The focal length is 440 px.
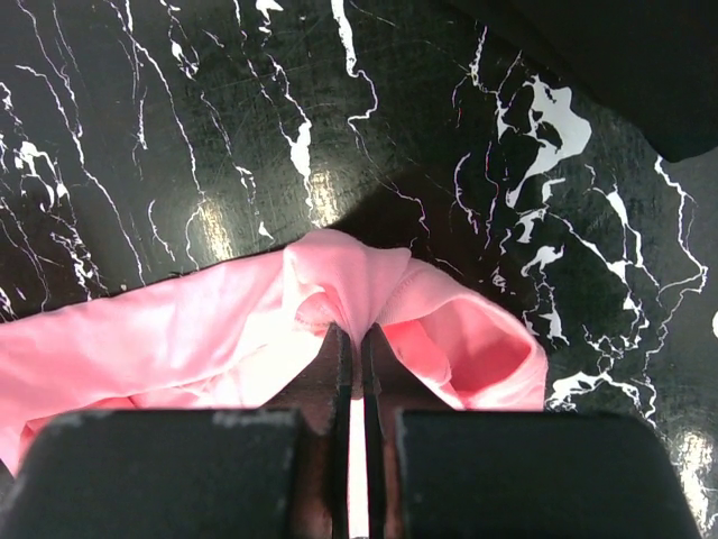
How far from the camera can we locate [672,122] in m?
0.143

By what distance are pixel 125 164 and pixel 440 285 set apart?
207 millimetres

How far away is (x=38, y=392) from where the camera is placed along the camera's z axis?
32.6 centimetres

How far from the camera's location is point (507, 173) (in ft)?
0.688

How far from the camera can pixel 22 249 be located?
316 millimetres

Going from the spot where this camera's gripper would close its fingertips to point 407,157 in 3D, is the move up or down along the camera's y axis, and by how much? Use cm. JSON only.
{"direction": "up", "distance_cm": 7.8}

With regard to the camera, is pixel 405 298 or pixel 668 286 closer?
pixel 405 298

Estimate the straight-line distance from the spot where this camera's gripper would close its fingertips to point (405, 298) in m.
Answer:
0.029

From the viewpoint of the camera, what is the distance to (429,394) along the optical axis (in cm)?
8.6

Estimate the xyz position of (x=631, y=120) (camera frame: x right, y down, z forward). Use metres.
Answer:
(0.091, -0.052, 0.148)

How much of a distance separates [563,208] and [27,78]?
1.027ft

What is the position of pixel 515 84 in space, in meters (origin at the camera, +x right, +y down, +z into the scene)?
(0.068, -0.085, 0.195)

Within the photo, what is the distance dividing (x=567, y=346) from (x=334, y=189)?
0.150m

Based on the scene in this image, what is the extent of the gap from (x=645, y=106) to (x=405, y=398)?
0.427 feet

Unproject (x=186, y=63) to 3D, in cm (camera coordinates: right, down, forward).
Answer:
(-9.4, -11.2, 23.1)

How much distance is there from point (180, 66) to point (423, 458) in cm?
25.7

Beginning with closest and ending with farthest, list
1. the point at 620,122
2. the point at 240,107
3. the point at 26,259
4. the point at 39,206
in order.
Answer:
the point at 620,122 < the point at 240,107 < the point at 39,206 < the point at 26,259

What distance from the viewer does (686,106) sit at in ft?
0.458

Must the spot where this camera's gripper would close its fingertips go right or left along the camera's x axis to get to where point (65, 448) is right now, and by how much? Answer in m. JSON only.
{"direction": "left", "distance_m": 0.021}

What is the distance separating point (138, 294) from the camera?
299mm

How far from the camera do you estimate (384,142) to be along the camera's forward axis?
0.721ft

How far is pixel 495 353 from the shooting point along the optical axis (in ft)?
0.705

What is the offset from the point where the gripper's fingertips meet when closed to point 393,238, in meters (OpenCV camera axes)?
(0.018, -0.039, 0.088)

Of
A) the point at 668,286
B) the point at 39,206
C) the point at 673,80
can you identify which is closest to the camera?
the point at 673,80

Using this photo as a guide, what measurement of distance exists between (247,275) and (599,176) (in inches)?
7.75

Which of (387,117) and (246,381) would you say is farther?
(246,381)
